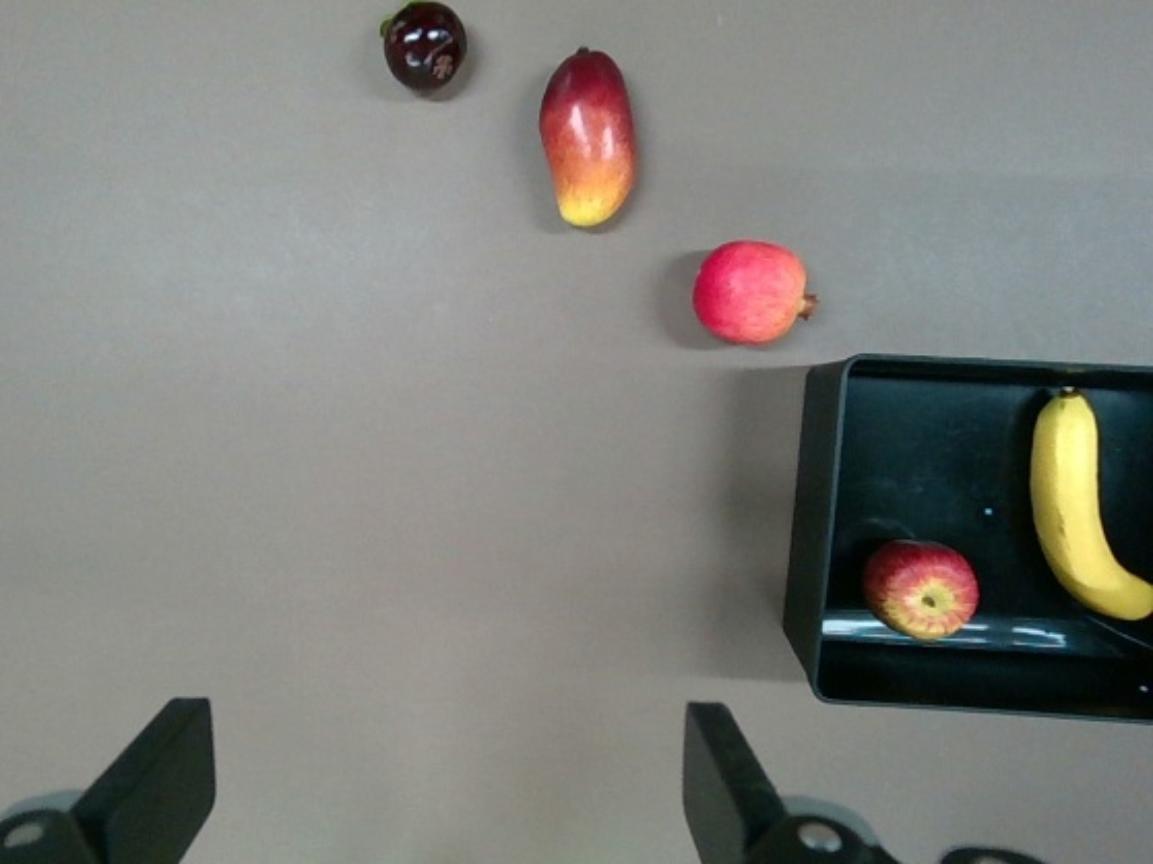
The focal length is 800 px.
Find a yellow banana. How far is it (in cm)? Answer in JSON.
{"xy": [1063, 464], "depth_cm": 58.4}
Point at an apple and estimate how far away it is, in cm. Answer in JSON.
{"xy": [920, 588], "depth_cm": 57.6}
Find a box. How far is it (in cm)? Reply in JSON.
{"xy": [916, 443], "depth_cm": 62.6}
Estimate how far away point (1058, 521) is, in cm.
59.1
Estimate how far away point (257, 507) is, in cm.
66.4
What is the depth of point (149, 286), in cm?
64.8
